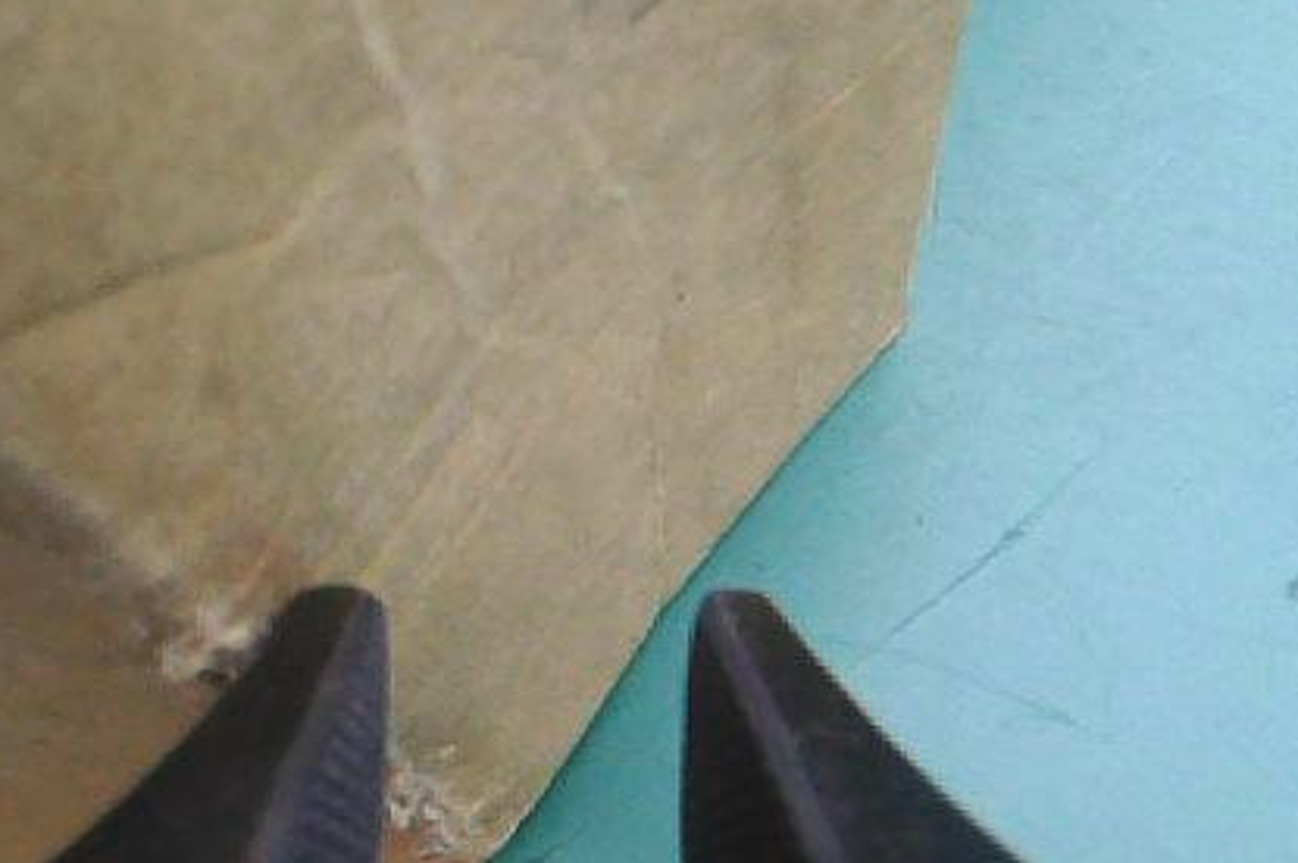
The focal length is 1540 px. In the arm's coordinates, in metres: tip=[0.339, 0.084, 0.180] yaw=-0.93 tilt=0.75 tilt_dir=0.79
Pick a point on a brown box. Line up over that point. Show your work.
Brown box: pixel (461, 85)
Where the gripper would land: (616, 791)
Offset right in the image ≈ -0.001 m
Offset up in the image ≈ 0.034 m
Image right, in the arm's axes = (cos(yaw), sin(yaw)) = (cos(-0.93), sin(-0.93)) = (0.598, -0.802)
Image up, in the arm's axes = (-sin(yaw), cos(yaw)) = (0.802, 0.598)
Move = offset right × image right + offset up × image up = -0.001 × (0.598, -0.802) + 0.034 × (0.802, 0.598) = (0.027, 0.021) m
Goal = tip + move = (0.339, 0.084) + (0.027, 0.021) = (0.366, 0.105) m
Distance to move = √(0.027² + 0.021²) = 0.034 m
Lined up before the move (within 0.02 m)? 0.034 ≥ 0.02, so no
